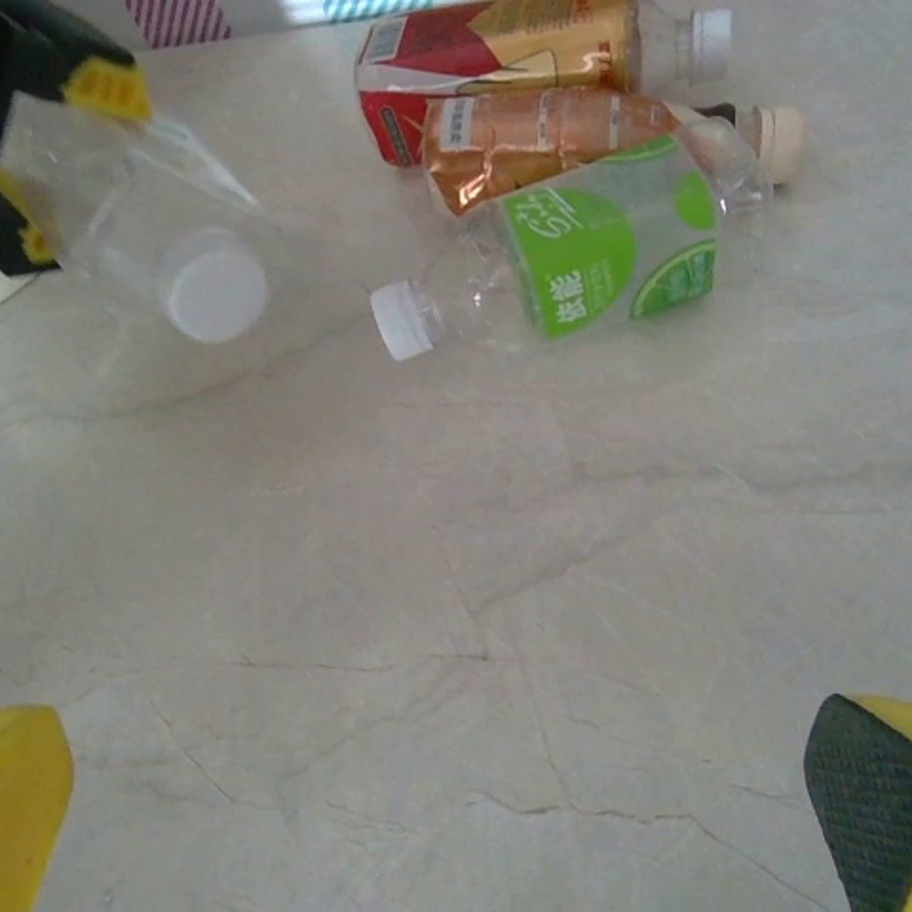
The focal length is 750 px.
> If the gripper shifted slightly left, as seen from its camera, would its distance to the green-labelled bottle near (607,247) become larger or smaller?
larger
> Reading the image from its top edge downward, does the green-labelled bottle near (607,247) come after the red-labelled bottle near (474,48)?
yes
